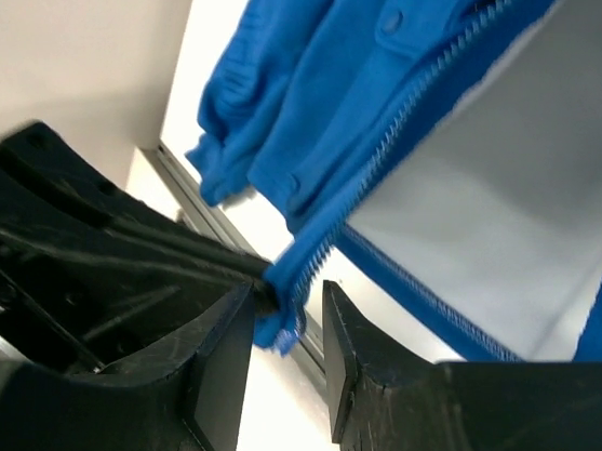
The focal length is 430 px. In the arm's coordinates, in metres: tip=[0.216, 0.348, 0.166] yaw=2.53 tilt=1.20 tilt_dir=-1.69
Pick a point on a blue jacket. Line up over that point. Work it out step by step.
Blue jacket: pixel (338, 73)
Where the gripper would land: (491, 286)
Offset right in the image ≈ -0.095 m
Offset up in the image ≈ 0.155 m
Image right, in the arm's axes = (cos(yaw), sin(yaw)) = (cos(2.53), sin(2.53)) = (-0.819, 0.574)
Image up, in the arm's axes = (-sin(yaw), cos(yaw)) = (-0.574, -0.819)
Move = offset right × image right + offset up × image up = -0.095 × (-0.819, 0.574) + 0.155 × (-0.574, -0.819) = (-0.011, -0.181) m
Target = tip + move = (0.216, 0.348) + (-0.011, -0.181) = (0.205, 0.167) m
Length of the move = √((-0.011)² + (-0.181)²) = 0.181 m
Already lined up (within 0.02 m)? 0.181 ≥ 0.02, so no
